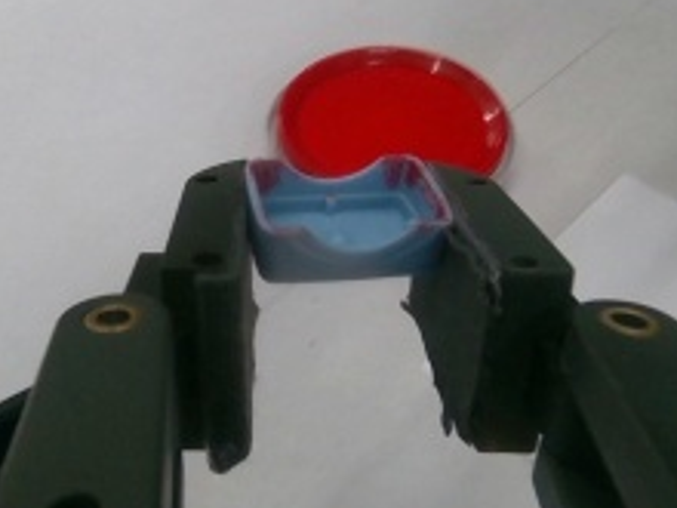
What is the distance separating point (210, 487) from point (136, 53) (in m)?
0.181

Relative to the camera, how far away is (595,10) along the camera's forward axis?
29.3 cm

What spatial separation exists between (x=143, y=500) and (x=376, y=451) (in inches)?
4.77

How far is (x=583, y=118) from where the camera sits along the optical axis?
9.81 inches

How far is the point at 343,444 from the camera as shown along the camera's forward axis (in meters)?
0.167

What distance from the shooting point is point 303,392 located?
0.175m

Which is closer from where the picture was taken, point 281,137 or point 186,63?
point 281,137

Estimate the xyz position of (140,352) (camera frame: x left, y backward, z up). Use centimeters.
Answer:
(2.1, -6.8, -1.0)

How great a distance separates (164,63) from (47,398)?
224 mm

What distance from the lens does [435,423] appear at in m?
0.171

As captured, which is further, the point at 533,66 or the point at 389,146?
the point at 533,66

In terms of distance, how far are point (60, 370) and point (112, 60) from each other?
225 millimetres

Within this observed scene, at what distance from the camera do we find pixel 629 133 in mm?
245

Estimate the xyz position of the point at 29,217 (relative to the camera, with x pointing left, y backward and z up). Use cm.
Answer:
(10.0, -20.9, 1.2)

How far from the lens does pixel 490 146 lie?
0.219m

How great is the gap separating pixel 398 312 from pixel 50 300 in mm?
101

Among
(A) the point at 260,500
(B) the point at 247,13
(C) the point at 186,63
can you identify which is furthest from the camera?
(B) the point at 247,13

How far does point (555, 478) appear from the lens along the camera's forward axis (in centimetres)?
7.8

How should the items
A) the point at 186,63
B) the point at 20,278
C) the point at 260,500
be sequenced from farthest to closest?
the point at 186,63 → the point at 20,278 → the point at 260,500

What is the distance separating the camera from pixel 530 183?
22.8cm

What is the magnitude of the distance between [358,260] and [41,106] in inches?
8.18

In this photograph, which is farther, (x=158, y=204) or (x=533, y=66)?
(x=533, y=66)

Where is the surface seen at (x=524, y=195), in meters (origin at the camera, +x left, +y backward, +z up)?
(-0.060, -0.223, 0.019)
